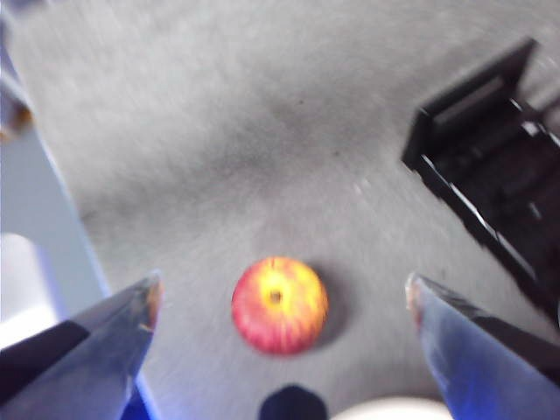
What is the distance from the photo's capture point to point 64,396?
0.213 feet

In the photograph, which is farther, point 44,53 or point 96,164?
point 44,53

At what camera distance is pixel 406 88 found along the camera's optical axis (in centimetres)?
41.0

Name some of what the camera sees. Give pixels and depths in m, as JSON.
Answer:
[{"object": "rack", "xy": [491, 166], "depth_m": 0.341}, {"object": "apple", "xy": [280, 304], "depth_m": 0.271}]

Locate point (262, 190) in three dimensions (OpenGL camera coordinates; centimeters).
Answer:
(-2.4, 1.8, -38.1)

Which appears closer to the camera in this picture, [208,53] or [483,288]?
[483,288]

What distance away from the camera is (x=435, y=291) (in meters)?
0.102

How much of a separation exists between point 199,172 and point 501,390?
35.6 centimetres

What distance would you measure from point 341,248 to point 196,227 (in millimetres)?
137

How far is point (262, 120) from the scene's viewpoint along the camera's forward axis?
41.3 cm

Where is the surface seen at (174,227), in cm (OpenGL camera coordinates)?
(-10.7, -1.7, -37.5)

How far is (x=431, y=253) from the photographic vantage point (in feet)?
1.118

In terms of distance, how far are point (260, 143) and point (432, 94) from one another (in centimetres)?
18.3

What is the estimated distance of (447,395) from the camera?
0.292 ft

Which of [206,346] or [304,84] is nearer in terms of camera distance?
[206,346]

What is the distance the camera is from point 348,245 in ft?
1.150

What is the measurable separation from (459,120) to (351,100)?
118 millimetres

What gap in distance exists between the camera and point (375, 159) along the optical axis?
382 mm
